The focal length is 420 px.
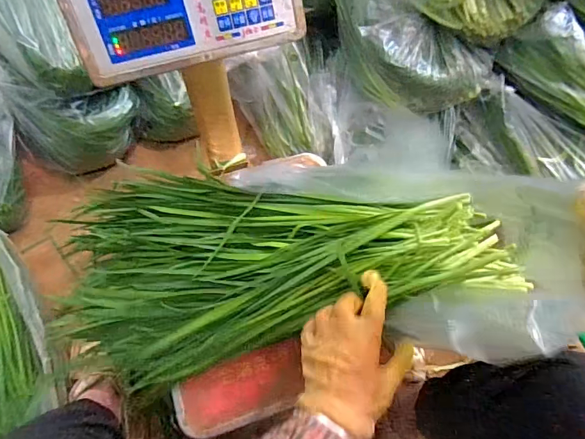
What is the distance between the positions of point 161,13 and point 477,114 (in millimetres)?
573

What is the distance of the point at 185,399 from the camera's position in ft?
1.701

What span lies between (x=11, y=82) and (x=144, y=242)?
512 mm

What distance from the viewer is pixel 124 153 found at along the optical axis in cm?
82.2

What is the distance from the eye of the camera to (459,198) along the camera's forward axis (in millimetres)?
447

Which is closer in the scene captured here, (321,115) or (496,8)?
(496,8)

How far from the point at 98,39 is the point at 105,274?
28.1 centimetres

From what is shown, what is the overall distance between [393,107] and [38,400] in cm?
68.7

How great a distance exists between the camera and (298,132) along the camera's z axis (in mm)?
802

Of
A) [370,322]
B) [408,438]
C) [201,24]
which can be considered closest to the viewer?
[370,322]

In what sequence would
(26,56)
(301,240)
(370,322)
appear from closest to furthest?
1. (370,322)
2. (301,240)
3. (26,56)

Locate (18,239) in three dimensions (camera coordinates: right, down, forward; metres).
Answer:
(-0.525, 0.039, 0.804)

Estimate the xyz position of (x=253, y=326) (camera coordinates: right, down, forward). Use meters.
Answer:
(-0.044, 0.122, 0.481)

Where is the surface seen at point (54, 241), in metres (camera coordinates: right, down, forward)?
(-0.448, 0.042, 0.790)

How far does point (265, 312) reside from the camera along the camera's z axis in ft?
1.562

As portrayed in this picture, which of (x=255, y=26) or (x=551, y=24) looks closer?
(x=255, y=26)

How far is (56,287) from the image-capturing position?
0.809 m

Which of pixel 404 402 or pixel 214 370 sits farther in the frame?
pixel 404 402

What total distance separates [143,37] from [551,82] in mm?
651

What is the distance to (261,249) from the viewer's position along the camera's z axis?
0.515m

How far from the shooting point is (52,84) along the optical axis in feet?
2.375

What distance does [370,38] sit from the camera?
646 mm

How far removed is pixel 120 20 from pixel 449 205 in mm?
390
